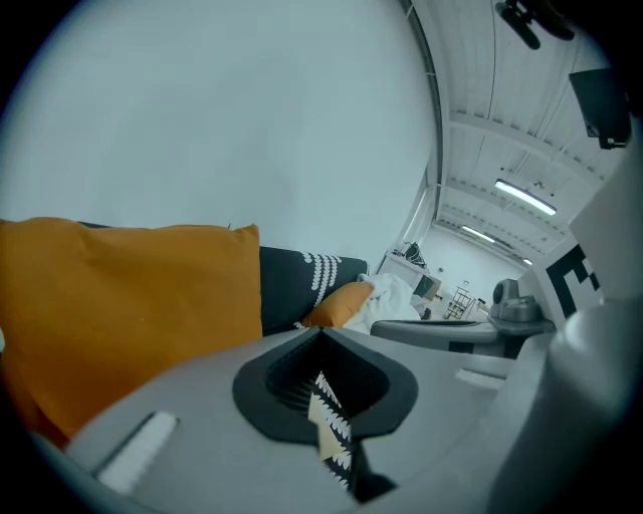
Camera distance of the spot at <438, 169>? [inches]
Depth: 85.7 inches.
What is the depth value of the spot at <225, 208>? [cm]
The depth is 36.8 centimeters.
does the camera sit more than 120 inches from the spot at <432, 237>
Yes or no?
yes
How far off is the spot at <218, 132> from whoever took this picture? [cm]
Around 26.7 centimeters.
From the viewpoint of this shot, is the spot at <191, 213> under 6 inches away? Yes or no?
no
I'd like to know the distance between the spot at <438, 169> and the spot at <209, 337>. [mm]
About 3558 millimeters, straight-line.
